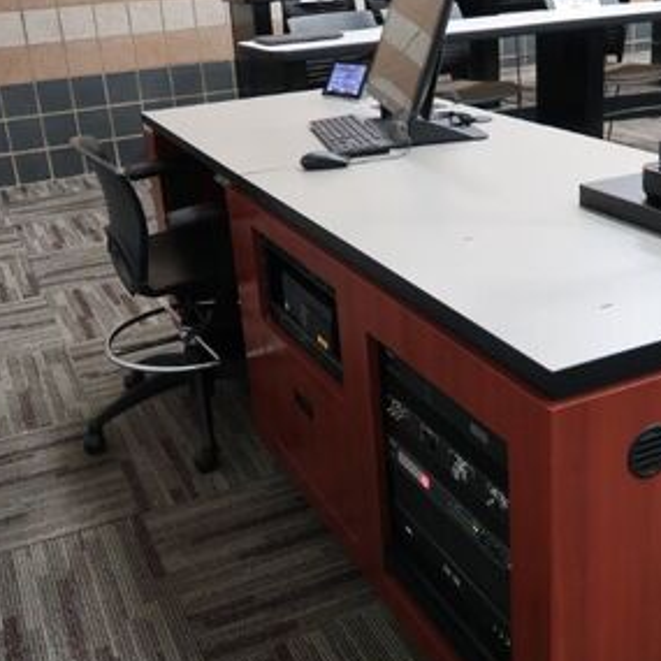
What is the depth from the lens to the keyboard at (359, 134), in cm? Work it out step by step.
Opposite edges: (309, 124), (397, 146)
Physical span across the view ≈ 20.3 cm
Span in pixels = √((397 - 309)² + (146 - 124)²) = 91 px
Focal length ≈ 990 px
Distance from the camera = focal length × physical span / span in pixels = 990 × 20.3 / 91 = 220.8 cm
